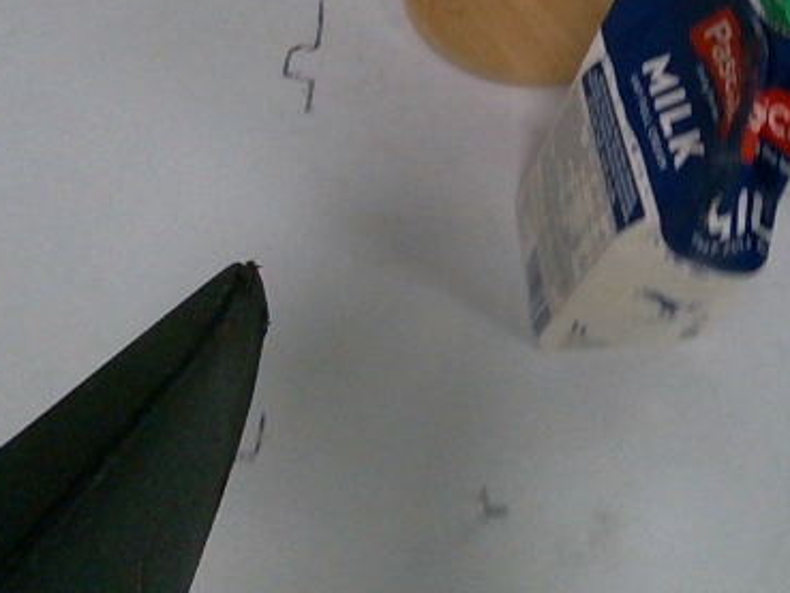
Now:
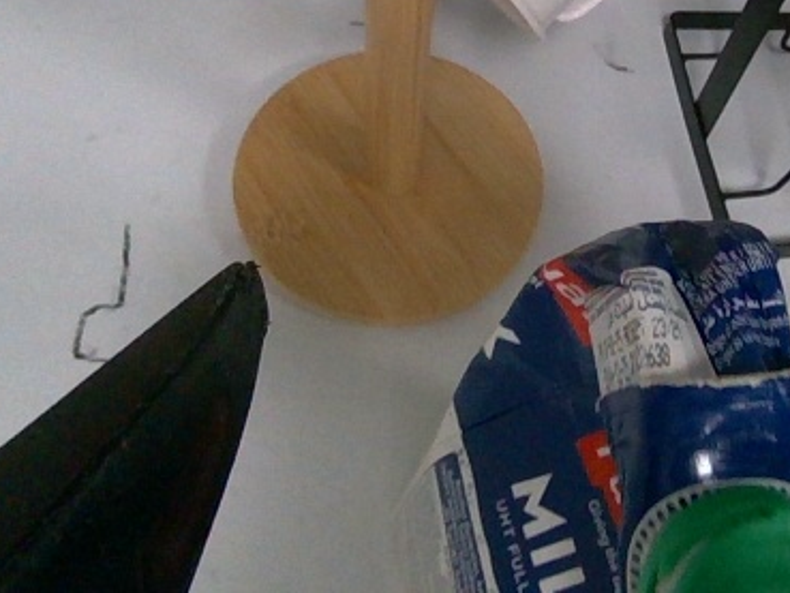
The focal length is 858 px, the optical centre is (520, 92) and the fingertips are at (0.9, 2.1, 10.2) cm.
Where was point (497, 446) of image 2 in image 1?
[632, 44]
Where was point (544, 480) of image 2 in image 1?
[666, 57]
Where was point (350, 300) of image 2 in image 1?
[491, 59]
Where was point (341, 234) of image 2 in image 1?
[485, 16]
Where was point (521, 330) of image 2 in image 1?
out of view
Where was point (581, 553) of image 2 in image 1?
[690, 96]
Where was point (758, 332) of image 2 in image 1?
out of view
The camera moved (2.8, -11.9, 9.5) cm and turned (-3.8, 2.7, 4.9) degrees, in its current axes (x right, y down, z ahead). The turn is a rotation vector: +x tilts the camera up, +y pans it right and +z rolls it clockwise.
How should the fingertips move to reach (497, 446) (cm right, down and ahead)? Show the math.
Match in image 1: (632, 44)
Lens distortion: small
With the camera's turn undone = (632, 44) rotated by (3.8, -2.7, -4.9) degrees = (585, -21)
Shift in y = -21 - 446 = -467 px
Pixels from centre = -21 - 92 = -113 px
Depth = (focal length * move down - pixels from centre * move ahead) / shift = (858 * (-11.9) - (-113) * 9.5) / (-467) = (-10210.2 - (-1073.5)) / (-467) = -9136.7 / (-467) = 19.6 cm
Right of the camera = (x - centre x) * depth / focal length = (497 - 520) * 19.6 / 858 = -0.5 cm
Down from the camera = (y - centre y) * depth / focal length = (446 - 92) * 19.6 / 858 = 8.1 cm
From the fingertips = (right, down, depth) - fingertips = (-0.5, 8.1, 19.6) - (0.9, 2.1, 10.2) = (-1.4, 6.0, 9.4) cm
Between the fingers? no
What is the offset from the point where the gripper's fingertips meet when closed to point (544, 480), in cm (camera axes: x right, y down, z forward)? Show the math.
Match in image 1: (666, 57)
Lens distortion: small
With the camera's turn undone = (666, 57) rotated by (3.8, -2.7, -4.9) degrees = (619, -10)
Shift in y = -10 - 480 = -490 px
Pixels from centre = -10 - 92 = -102 px
Depth = (focal length * move down - pixels from centre * move ahead) / shift = (858 * (-11.9) - (-102) * 9.5) / (-490) = (-10210.2 - (-969)) / (-490) = -9241.2 / (-490) = 18.9 cm
Right of the camera = (x - centre x) * depth / focal length = (544 - 520) * 18.9 / 858 = 0.5 cm
Down from the camera = (y - centre y) * depth / focal length = (480 - 92) * 18.9 / 858 = 8.5 cm
From the fingertips = (right, down, depth) - fingertips = (0.5, 8.5, 18.9) - (0.9, 2.1, 10.2) = (-0.4, 6.4, 8.7) cm
Between the fingers? no
